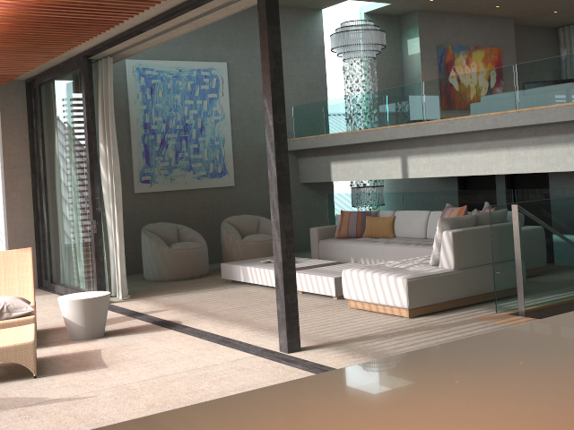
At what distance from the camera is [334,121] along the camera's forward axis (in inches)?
501

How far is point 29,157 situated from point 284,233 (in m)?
6.48

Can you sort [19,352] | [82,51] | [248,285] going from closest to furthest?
[19,352]
[82,51]
[248,285]

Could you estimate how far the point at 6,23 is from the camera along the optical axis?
656 centimetres

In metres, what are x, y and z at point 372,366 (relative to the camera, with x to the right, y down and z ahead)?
(0.21, 0.38, 1.99)

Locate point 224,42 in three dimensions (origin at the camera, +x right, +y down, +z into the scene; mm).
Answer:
(-1031, -2862, 13056)

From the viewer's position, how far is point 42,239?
11467mm

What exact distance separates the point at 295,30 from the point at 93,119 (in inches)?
202

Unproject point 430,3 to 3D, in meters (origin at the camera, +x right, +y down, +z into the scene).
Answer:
(2.60, -3.84, 14.03)

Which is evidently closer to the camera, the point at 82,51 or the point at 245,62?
the point at 82,51

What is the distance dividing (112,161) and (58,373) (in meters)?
3.83

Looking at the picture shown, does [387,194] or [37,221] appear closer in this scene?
[37,221]

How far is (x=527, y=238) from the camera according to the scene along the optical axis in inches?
291

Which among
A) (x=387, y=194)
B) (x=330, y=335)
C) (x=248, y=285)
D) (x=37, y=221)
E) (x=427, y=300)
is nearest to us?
(x=330, y=335)

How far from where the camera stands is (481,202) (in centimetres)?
1093

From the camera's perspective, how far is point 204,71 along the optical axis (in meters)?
12.8

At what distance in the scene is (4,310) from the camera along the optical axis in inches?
284

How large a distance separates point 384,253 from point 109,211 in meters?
3.46

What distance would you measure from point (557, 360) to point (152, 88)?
11.1 metres

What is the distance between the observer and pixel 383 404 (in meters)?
1.67

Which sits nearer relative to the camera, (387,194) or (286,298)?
(286,298)

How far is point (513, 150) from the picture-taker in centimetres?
970

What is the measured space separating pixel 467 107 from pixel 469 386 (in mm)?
8832
